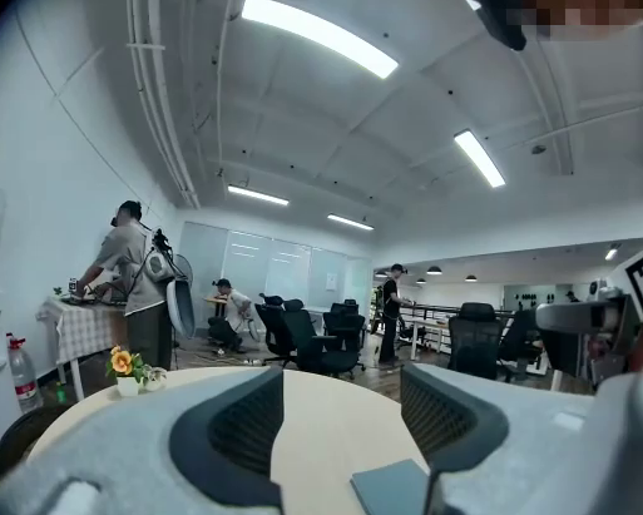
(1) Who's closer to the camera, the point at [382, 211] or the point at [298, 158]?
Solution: the point at [298, 158]
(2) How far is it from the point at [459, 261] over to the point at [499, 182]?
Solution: about 2.13 m
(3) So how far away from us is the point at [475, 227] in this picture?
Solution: about 3.13 m
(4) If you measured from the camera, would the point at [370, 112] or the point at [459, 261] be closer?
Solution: the point at [370, 112]
